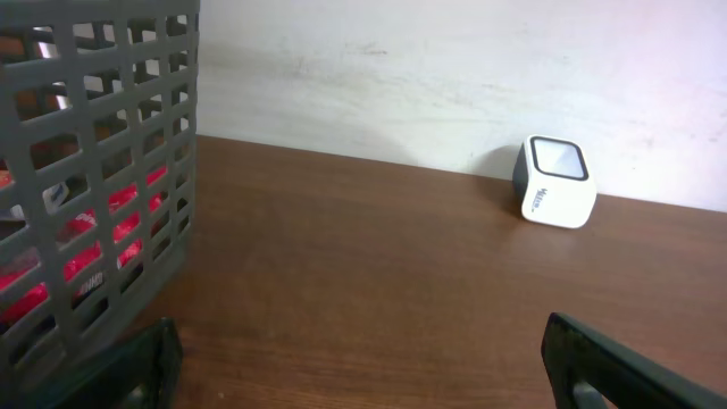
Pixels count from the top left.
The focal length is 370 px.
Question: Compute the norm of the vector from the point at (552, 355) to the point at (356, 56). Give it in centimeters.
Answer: 53.9 cm

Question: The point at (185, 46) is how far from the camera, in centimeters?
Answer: 25.6 cm

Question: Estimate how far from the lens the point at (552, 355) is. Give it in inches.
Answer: 3.6 in

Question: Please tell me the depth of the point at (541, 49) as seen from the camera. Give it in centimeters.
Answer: 52.8 cm

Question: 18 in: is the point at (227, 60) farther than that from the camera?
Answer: Yes

